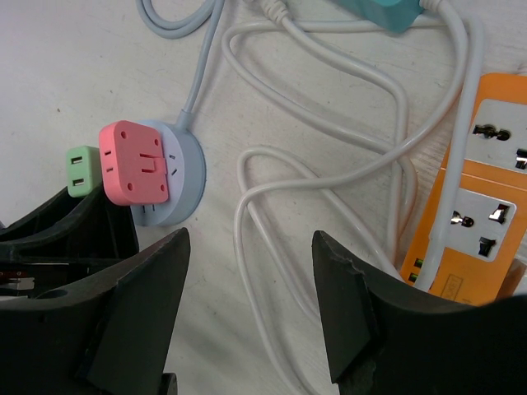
To line up with the orange plastic power strip at (489, 217), the gripper must shift right.
Straight-line range from the fingertips to the plug at (83, 162): 0.181m.
The orange plastic power strip at (489, 217) lies ahead of the gripper tips, along the gripper axis, by 0.021m.
